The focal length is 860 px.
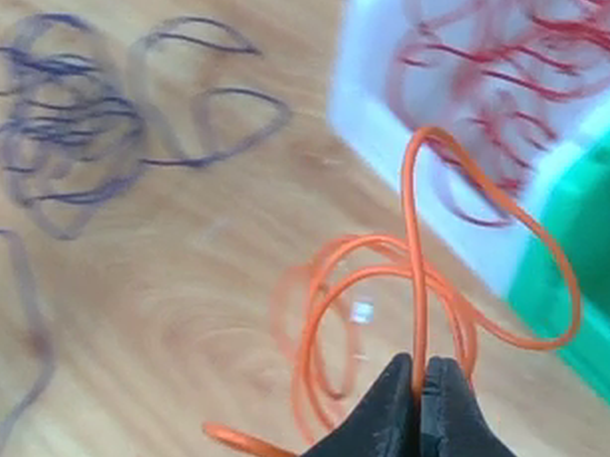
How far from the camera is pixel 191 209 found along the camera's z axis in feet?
1.46

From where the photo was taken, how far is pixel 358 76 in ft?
1.20

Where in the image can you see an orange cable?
(418, 271)

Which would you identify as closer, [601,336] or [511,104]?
[601,336]

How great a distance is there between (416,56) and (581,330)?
14.3 centimetres

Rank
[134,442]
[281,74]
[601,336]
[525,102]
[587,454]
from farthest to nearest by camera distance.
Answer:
[281,74]
[134,442]
[525,102]
[587,454]
[601,336]

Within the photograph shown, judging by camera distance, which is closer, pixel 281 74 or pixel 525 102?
pixel 525 102

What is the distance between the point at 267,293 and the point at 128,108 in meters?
0.14

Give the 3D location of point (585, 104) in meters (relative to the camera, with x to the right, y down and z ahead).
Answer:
(0.123, -0.055, 0.363)

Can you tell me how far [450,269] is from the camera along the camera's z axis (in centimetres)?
37.2

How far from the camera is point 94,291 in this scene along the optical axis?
1.481 ft

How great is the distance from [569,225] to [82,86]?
1.035 feet

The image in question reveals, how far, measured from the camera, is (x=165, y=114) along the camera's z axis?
47.4 cm

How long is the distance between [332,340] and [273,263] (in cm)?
5.1

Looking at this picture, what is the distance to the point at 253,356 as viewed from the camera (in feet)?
1.31

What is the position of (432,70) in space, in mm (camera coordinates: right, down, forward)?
(57, -70, 379)

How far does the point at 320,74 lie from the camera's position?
0.44 metres

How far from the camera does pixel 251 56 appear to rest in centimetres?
46.4
